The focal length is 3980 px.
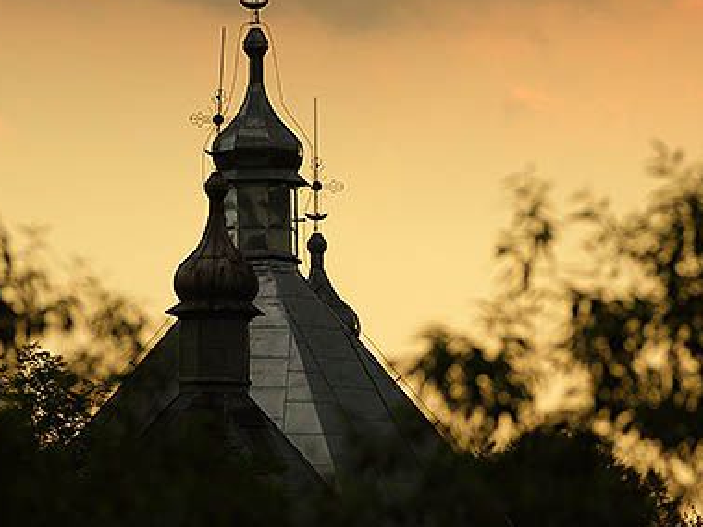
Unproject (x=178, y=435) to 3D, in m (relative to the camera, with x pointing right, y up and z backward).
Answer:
(-2.25, -2.24, -51.86)

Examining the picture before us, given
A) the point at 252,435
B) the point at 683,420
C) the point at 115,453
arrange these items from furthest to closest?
the point at 252,435
the point at 115,453
the point at 683,420

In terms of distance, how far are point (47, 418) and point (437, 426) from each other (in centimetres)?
2572

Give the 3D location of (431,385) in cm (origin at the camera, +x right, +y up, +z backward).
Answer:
(86, -131, -4263)

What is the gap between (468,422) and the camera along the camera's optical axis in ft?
142

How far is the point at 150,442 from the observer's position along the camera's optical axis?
2076 inches

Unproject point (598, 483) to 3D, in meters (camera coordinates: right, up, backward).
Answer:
(2.68, -2.39, -43.27)

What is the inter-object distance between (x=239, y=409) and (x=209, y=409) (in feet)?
4.30

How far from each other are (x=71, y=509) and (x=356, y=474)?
5249mm

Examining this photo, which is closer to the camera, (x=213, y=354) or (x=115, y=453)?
(x=115, y=453)

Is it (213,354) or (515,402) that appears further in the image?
(213,354)

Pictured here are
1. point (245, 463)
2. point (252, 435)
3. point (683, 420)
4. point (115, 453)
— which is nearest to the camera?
point (683, 420)

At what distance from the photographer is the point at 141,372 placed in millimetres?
71286

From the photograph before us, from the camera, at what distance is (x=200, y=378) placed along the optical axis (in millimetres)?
78606

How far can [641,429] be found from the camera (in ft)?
139

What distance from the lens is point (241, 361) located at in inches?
3132

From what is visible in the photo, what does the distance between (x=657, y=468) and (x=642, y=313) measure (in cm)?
168

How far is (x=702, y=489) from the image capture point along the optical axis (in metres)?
42.1

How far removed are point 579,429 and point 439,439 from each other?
451 cm

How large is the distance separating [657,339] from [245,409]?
121 ft

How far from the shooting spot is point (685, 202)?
43780mm

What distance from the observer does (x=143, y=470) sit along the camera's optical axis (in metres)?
48.9

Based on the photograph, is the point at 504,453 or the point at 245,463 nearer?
the point at 504,453
